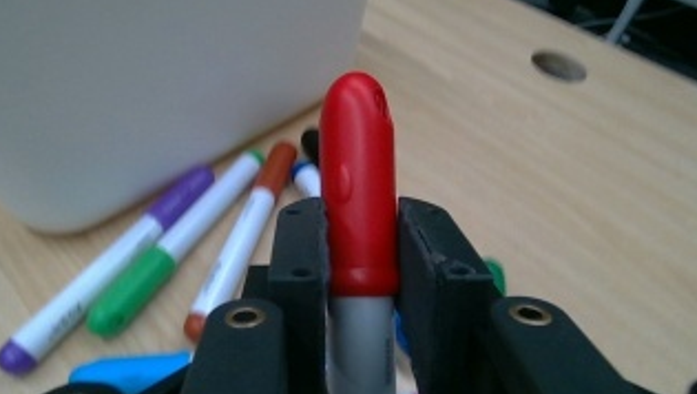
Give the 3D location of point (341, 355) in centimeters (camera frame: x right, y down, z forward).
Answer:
(-0.1, 3.0, 9.0)

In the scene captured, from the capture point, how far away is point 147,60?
7.73 inches

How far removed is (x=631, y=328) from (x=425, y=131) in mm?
172

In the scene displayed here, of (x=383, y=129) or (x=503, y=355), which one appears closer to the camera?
(x=503, y=355)

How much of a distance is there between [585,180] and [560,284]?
0.10m

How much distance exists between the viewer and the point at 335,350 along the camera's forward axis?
9.0cm

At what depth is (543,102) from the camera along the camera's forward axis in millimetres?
395

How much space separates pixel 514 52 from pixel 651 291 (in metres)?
0.25

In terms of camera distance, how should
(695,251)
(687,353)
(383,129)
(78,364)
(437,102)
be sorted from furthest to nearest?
(437,102)
(695,251)
(687,353)
(78,364)
(383,129)

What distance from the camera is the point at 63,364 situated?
0.652 ft

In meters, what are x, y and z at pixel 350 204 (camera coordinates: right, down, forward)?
(0.000, 0.002, 0.093)

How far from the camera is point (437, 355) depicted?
0.07 metres

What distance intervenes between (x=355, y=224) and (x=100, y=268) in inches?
6.80

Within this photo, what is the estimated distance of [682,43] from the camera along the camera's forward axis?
195.0 cm

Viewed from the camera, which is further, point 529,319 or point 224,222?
point 224,222

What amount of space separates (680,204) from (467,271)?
1.088 ft

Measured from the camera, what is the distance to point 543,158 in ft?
1.14

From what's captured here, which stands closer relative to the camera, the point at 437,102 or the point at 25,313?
the point at 25,313

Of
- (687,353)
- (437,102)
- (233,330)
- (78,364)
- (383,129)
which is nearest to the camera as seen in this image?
(233,330)

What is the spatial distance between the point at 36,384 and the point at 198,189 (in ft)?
0.38

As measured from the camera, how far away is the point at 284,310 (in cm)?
7.0

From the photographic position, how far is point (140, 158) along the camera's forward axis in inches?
9.09

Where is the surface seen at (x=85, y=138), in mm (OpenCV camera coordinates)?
(-113, -25, 200)
